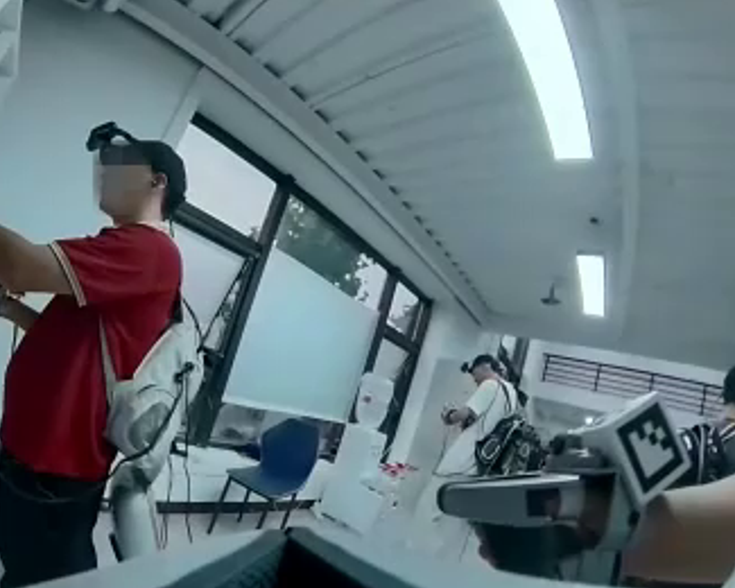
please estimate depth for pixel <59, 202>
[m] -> 1.213 metres
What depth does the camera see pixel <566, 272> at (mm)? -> 3434 millimetres
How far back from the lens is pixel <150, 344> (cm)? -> 65.0 centimetres
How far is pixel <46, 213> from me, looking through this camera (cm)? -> 116.0 centimetres
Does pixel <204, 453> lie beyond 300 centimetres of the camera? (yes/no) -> no
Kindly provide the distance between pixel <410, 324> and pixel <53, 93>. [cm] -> 388.0 centimetres
